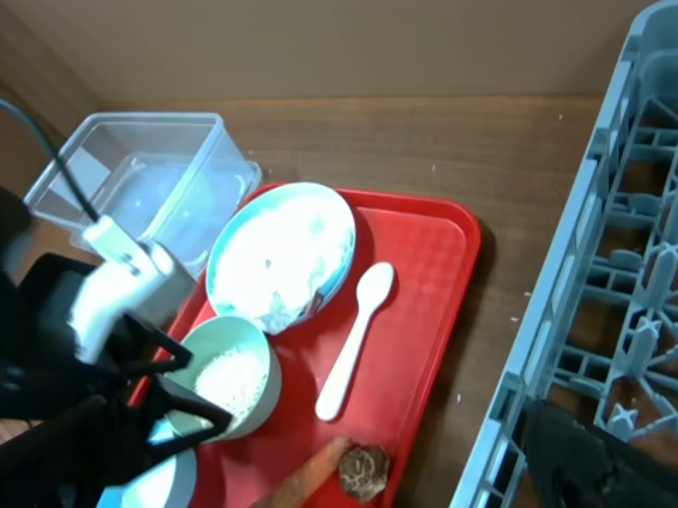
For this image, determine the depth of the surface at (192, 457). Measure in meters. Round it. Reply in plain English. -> The surface at (192, 457) lies at roughly 0.41 meters from the camera.
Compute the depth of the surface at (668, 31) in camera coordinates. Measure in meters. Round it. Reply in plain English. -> The estimated depth of the surface at (668, 31) from the camera is 0.37 meters.
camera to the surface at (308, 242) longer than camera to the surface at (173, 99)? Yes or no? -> no
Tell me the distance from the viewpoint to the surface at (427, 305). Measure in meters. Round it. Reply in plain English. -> Judging by eye, the surface at (427, 305) is 0.42 meters from the camera.
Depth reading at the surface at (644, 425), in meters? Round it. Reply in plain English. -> Seen from the camera, the surface at (644, 425) lies at a depth of 0.31 meters.
